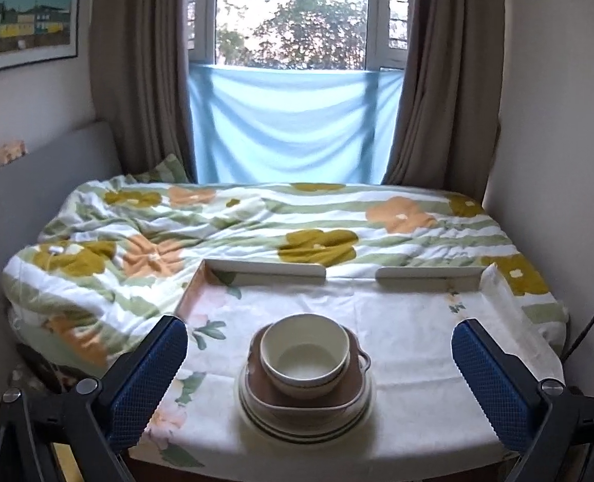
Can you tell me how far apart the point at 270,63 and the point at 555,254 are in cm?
173.5

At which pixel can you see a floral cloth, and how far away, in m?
(424, 352), 0.502 m

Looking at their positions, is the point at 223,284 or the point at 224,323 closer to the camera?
the point at 224,323

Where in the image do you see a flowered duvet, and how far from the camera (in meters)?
[270, 234], 1.204 meters

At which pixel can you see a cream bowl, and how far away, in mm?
(305, 352), 443 mm

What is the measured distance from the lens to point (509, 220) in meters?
1.29

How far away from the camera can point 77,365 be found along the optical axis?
0.75m

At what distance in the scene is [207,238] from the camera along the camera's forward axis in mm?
1178

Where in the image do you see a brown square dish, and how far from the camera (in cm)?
[317,404], 35.3 cm

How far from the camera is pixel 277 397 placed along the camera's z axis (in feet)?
1.18

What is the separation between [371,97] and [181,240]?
1263 mm

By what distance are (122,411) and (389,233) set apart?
4.015ft

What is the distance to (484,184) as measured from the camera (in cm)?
155.8

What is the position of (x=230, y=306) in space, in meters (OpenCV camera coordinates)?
(-0.132, 0.130, 0.610)

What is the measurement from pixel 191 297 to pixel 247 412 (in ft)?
0.97

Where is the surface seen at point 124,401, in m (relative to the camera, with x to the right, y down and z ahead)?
(-0.046, 0.042, 0.067)

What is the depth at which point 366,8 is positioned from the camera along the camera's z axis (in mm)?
1450

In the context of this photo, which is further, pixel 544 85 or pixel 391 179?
pixel 391 179

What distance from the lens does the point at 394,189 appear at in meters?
1.52

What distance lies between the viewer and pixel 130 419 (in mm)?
68

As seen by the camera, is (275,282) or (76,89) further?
(76,89)
